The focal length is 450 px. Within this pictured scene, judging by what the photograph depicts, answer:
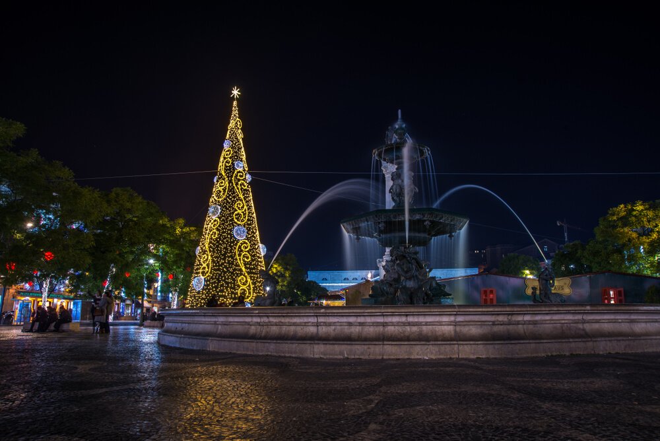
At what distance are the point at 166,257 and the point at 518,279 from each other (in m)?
24.0

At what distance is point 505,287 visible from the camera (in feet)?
96.5

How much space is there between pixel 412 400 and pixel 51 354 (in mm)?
9451

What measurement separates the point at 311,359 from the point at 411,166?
31.0ft

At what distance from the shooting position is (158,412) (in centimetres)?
458

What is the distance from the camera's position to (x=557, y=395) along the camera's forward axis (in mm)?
5227

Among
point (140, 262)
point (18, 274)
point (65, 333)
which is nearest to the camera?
point (18, 274)

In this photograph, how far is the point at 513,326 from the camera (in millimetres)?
8734

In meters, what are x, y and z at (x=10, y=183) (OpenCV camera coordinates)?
(-11.41, -1.31, 16.14)

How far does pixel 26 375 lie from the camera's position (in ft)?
23.4

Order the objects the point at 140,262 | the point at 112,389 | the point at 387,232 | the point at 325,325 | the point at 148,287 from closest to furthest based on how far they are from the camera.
the point at 112,389, the point at 325,325, the point at 387,232, the point at 140,262, the point at 148,287

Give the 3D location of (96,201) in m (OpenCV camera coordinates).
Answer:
(-10.34, -0.86, 20.05)

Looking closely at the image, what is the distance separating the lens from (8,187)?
54.9 ft

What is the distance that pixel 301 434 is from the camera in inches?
150

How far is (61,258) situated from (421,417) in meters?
17.7

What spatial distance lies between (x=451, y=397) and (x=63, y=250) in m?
17.3

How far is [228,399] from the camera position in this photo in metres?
5.24

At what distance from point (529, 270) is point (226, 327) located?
73.6 metres

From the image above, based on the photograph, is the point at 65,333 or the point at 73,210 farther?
the point at 65,333

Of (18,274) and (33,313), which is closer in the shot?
(18,274)

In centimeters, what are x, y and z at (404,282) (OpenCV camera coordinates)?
(207, 170, 1249)

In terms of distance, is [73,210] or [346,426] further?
[73,210]

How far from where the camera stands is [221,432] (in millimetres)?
3904
